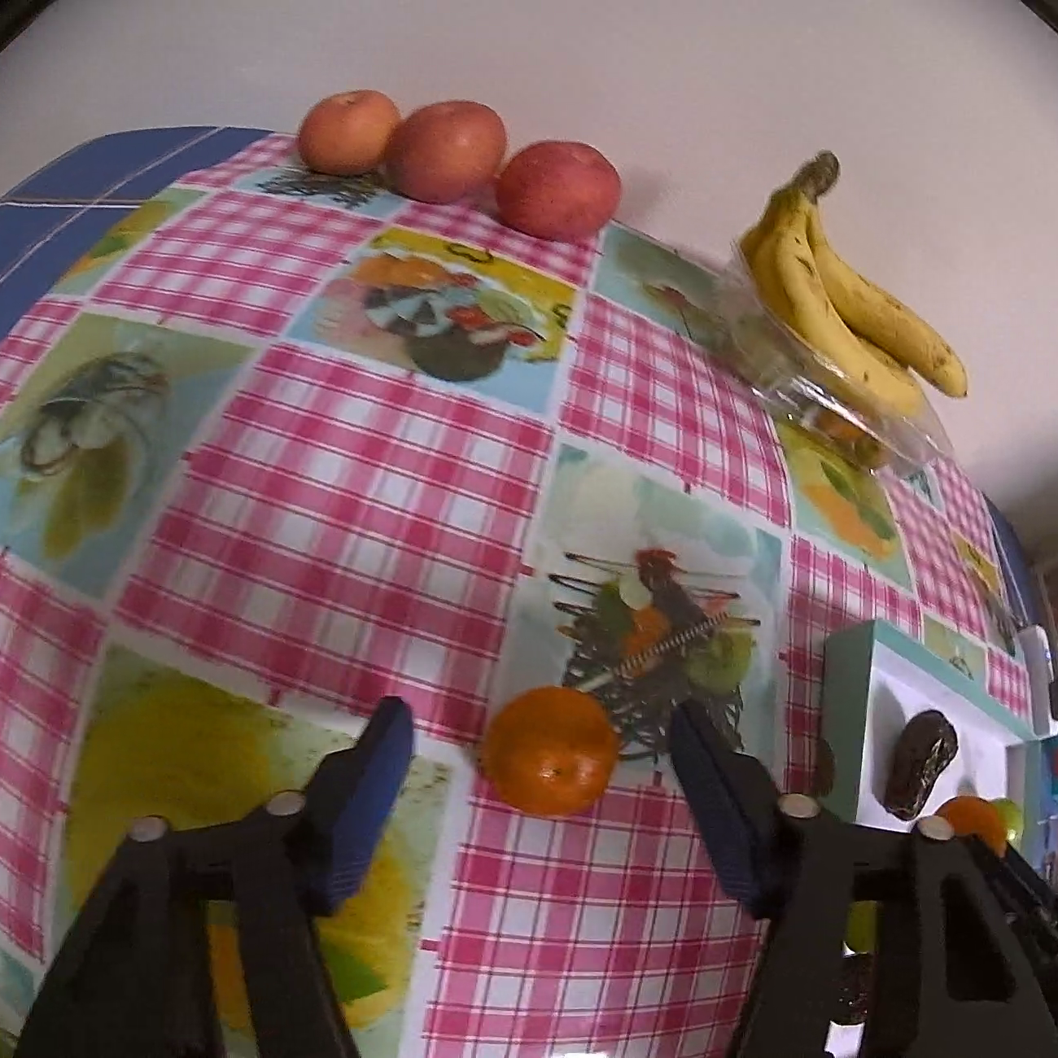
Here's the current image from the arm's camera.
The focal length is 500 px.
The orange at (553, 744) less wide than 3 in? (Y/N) Y.
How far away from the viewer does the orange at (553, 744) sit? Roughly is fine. I'd estimate 12 cm.
